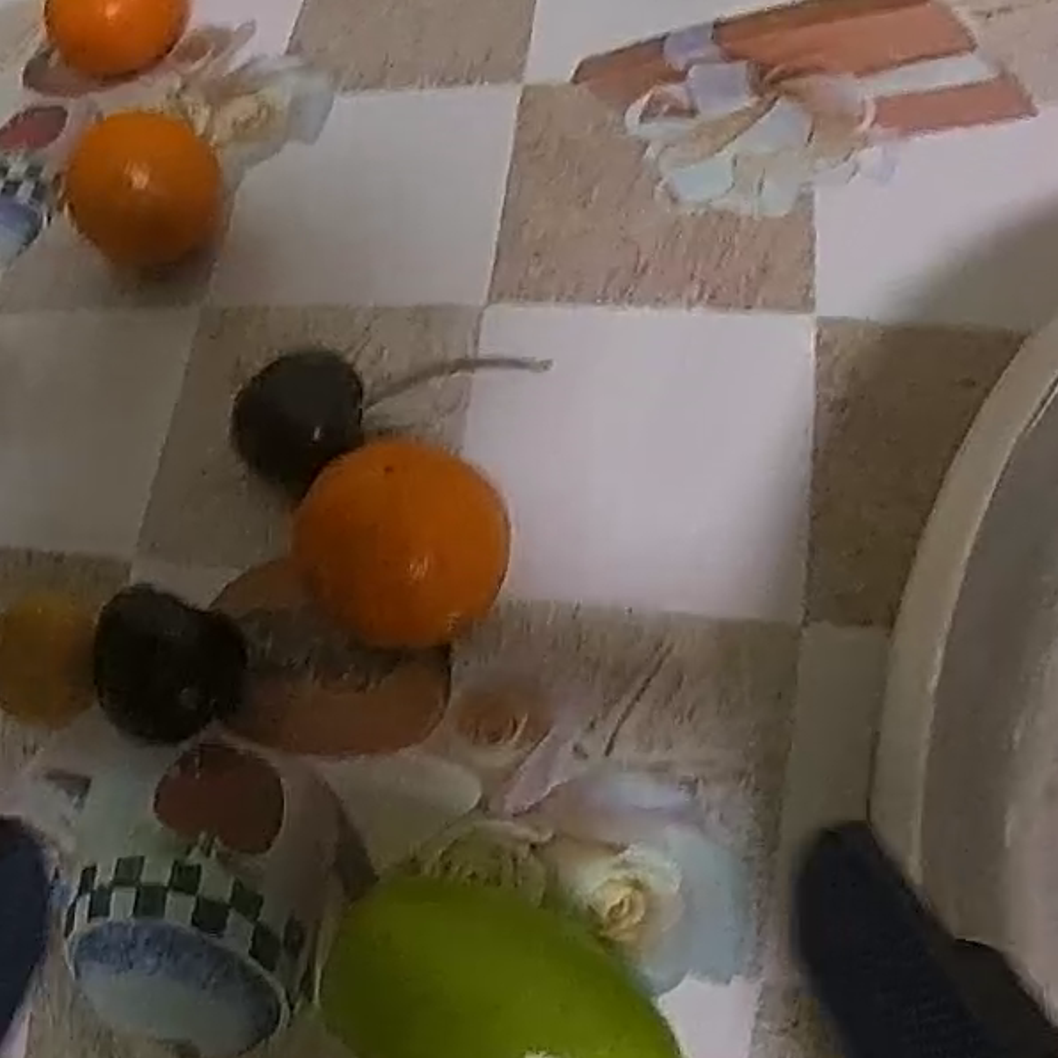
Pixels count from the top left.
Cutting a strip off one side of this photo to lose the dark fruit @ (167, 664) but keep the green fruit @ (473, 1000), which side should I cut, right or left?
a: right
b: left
b
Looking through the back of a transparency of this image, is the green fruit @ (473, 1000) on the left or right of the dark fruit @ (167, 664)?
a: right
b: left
b
